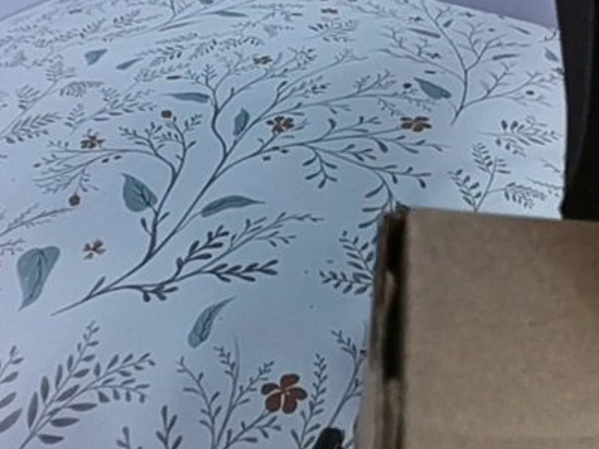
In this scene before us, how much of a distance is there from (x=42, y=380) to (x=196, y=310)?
61 mm

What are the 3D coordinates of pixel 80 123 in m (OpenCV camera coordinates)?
(-0.130, -0.057, 0.279)

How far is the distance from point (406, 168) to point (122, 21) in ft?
1.03

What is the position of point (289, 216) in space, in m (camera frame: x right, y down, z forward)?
(-0.004, -0.004, 0.218)

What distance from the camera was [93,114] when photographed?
0.29 metres

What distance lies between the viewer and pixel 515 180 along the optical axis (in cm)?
23.8

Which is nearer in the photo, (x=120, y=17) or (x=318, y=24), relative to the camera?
(x=318, y=24)

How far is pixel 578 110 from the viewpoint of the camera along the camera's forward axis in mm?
73

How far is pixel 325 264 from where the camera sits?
0.646ft

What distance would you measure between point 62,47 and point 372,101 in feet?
0.87

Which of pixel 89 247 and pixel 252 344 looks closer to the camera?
pixel 252 344

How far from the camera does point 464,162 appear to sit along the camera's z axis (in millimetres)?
249

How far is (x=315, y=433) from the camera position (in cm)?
14.4

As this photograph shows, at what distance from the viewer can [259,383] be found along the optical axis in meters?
0.16

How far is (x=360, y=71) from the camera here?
0.33 metres

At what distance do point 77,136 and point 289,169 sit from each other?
126mm

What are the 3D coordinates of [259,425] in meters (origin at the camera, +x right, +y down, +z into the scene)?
(-0.013, 0.060, 0.146)

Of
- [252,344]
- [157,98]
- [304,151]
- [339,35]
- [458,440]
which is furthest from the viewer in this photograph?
[339,35]

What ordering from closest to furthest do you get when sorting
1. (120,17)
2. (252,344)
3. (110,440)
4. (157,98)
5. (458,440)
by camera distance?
(458,440), (110,440), (252,344), (157,98), (120,17)

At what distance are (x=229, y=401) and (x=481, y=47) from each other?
1.126ft

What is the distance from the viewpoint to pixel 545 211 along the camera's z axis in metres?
0.22

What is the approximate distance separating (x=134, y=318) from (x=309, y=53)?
24.7 centimetres

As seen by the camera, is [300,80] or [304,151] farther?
[300,80]
